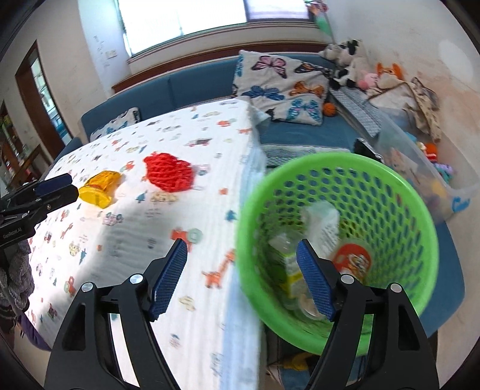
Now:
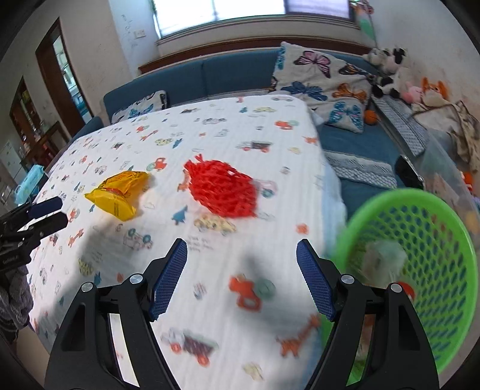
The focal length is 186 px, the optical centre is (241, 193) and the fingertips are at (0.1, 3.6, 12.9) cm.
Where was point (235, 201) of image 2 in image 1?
[175, 178]
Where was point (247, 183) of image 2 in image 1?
[185, 166]
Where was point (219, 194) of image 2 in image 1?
[163, 174]
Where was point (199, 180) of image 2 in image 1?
[150, 166]
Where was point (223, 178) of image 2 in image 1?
[166, 163]
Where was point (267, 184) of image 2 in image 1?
[203, 167]
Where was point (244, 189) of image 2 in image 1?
[182, 170]
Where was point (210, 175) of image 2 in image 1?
[156, 161]
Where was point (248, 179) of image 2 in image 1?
[187, 164]
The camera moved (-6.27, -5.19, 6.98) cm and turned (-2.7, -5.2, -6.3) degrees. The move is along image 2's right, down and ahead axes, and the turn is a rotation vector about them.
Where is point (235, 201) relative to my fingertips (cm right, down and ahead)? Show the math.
In image 1: (175, 178)
Lens distortion: too large to triangulate
Depth by eye ≈ 19.5 cm
Right of the camera = (x - centre x) × depth / focal length = (235 - 241) × 19.5 / 186 = -0.6 cm
Down from the camera = (y - centre y) × depth / focal length = (201 - 193) × 19.5 / 186 = 0.8 cm
From the fingertips = (right, down, depth) - fingertips = (-0.6, 0.8, 19.5) - (0.1, 3.6, 12.9) = (-0.7, -2.8, 6.6) cm
Between the fingers? no
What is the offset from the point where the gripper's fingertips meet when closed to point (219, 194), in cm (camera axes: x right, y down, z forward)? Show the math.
In image 1: (163, 174)
Lens distortion: too large to triangulate
Depth by eye ≈ 18.8 cm
Right of the camera = (x - centre x) × depth / focal length = (219 - 241) × 18.8 / 186 = -2.2 cm
Down from the camera = (y - centre y) × depth / focal length = (194 - 193) × 18.8 / 186 = 0.1 cm
From the fingertips = (right, down, depth) - fingertips = (-2.2, 0.1, 18.8) - (0.1, 3.6, 12.9) = (-2.3, -3.5, 5.9) cm
Between the fingers? no
